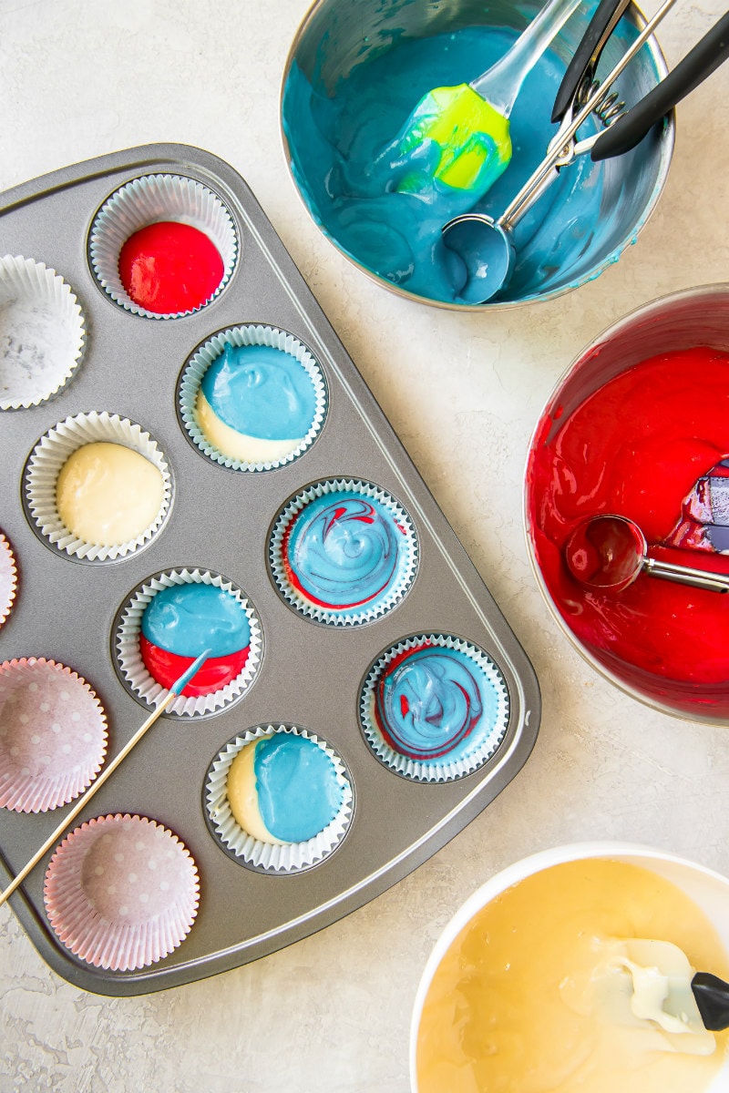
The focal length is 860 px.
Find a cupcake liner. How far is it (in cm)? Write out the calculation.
Position in the image: (121, 892)
Opposite edges: (107, 968), (136, 815)
Size in pixels = √((136 - 107)² + (968 - 815)²) = 156 px
True size ≈ 7.1 cm
Distance = focal length × true size / size in pixels = 860 × 7.1 / 156 = 39.1 cm
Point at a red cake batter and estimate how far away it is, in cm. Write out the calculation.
Position in the image: (169, 268)
Opposite edges: (119, 263), (223, 272)
Size in pixels = √((223 - 119)² + (272 - 263)²) = 104 px
True size ≈ 4.9 cm
Distance = focal length × true size / size in pixels = 860 × 4.9 / 104 = 40.5 cm
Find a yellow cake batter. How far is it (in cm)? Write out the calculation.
Position in the image: (108, 494)
Opposite edges: (56, 488), (163, 498)
Size in pixels = √((163 - 56)² + (498 - 488)²) = 107 px
True size ≈ 5.0 cm
Distance = focal length × true size / size in pixels = 860 × 5.0 / 107 = 40.2 cm
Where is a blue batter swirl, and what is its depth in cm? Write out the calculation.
Position in the image: (344, 550)
Opposite edges: (295, 587), (393, 515)
Size in pixels = √((393 - 295)² + (587 - 515)²) = 122 px
True size ≈ 5.5 cm
Distance = focal length × true size / size in pixels = 860 × 5.5 / 122 = 38.8 cm
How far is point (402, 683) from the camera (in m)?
0.394
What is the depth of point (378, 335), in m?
0.403
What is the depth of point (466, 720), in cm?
39.2
